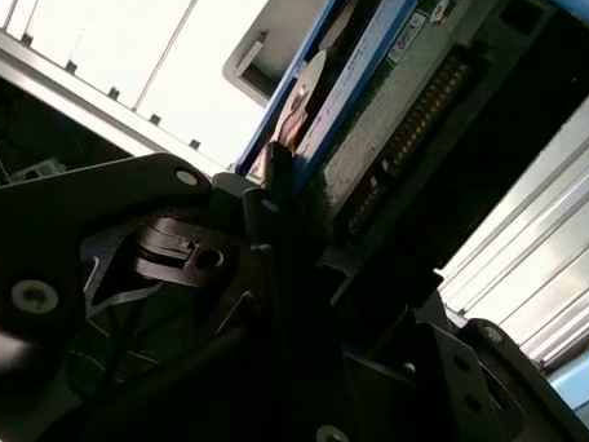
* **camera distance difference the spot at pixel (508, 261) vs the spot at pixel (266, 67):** 0.098m
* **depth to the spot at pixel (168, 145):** 0.448m
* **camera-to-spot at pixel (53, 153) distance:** 1.301m
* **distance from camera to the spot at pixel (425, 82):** 0.103m
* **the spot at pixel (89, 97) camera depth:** 0.428m
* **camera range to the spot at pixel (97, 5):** 0.396m
